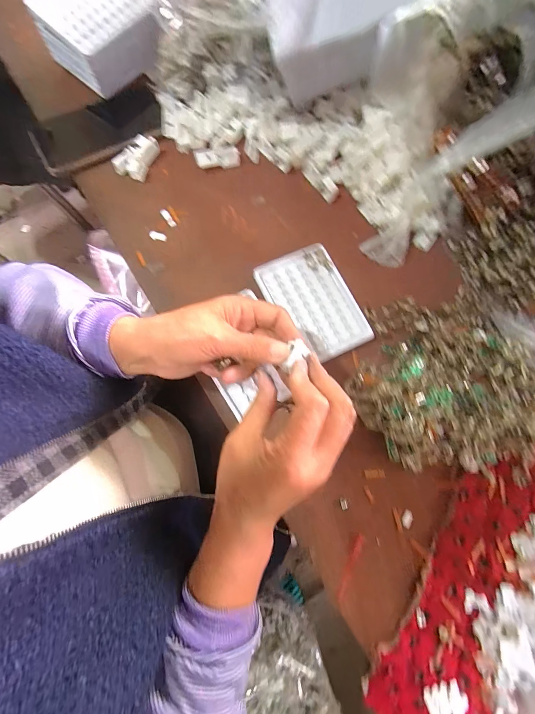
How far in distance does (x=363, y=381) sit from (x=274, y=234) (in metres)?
0.220

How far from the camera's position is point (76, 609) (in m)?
0.184

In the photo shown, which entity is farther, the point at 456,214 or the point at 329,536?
the point at 456,214

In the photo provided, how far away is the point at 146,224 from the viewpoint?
377mm

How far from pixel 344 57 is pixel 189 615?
59.3 cm

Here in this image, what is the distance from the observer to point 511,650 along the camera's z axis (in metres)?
0.297

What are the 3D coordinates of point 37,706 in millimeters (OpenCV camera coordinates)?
(-111, 168, 144)

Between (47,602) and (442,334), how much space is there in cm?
40.7

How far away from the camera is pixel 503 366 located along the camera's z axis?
346 mm

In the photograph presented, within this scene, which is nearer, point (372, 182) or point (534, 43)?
point (534, 43)

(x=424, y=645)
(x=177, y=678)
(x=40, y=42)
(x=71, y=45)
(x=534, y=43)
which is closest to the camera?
(x=177, y=678)

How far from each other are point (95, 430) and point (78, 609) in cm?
13.3

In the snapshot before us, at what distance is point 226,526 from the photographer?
0.230 m

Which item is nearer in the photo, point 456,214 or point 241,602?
point 241,602

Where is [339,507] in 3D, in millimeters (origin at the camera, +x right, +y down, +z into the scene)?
(79, 164, 327)

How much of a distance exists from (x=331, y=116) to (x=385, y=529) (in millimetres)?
526

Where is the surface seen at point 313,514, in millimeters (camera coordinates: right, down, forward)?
(49, 170, 323)

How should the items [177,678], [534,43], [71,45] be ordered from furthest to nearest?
1. [71,45]
2. [534,43]
3. [177,678]

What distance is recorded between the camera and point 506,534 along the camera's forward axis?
322 mm

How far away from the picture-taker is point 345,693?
0.521 m

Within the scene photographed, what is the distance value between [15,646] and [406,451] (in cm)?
32.8

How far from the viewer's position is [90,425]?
270 mm

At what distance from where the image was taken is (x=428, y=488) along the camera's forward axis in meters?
0.335
